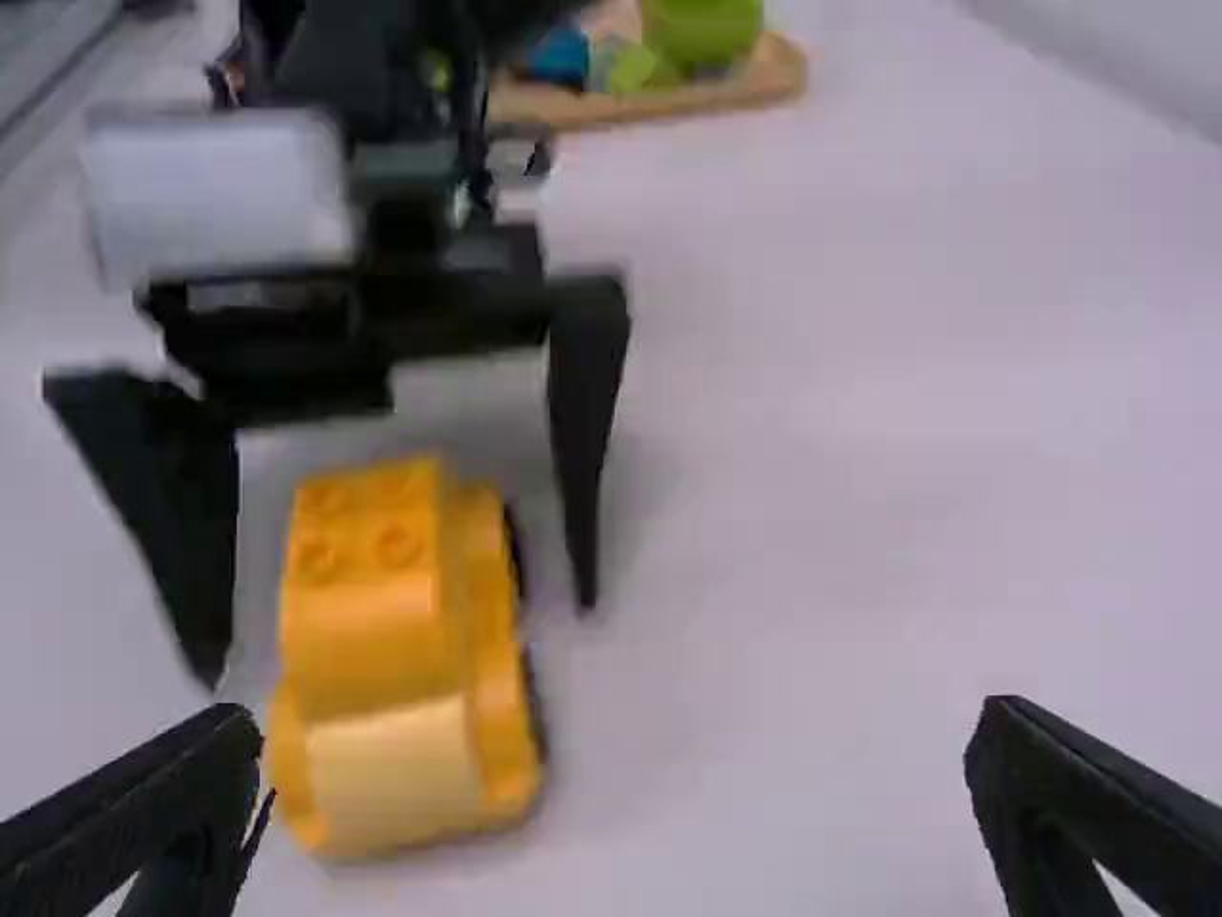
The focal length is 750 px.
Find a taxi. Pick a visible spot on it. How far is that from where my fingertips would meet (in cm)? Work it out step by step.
Where the fingertips would meet: at (618, 742), depth ≈ 9.5 cm
Taxi: at (390, 660), depth ≈ 15.0 cm
Ahead = object depth - fingertip depth = 15.0 - 9.5 = 5.5 cm
Right of the fingertips ≈ -4.5 cm
Down from the fingertips ≈ 0.4 cm
Total distance = sqrt(ahead^2 + right^2 + down^2) = sqrt(5.5^2 + (-4.5)^2 + 0.4^2) = 7.1 cm
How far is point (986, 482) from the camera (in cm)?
23.8
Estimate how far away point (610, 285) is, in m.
0.193
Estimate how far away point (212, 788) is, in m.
0.085
